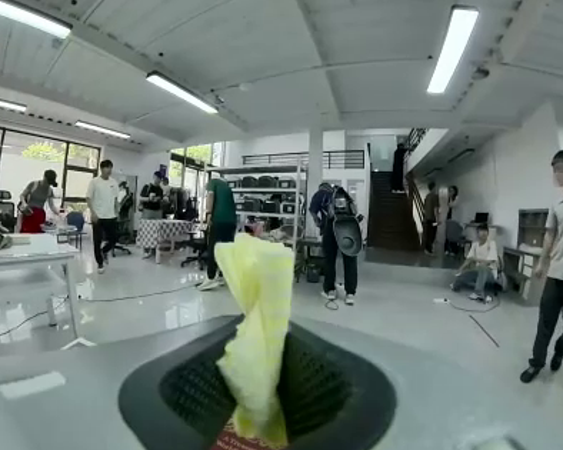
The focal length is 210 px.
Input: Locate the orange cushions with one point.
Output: Not found.
Input: At which pixel can you see the shiny floor, and how far away, in meters?
Output: (410, 320), 2.07 metres
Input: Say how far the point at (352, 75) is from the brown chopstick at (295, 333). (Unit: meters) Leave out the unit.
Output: No brown chopstick in this image.
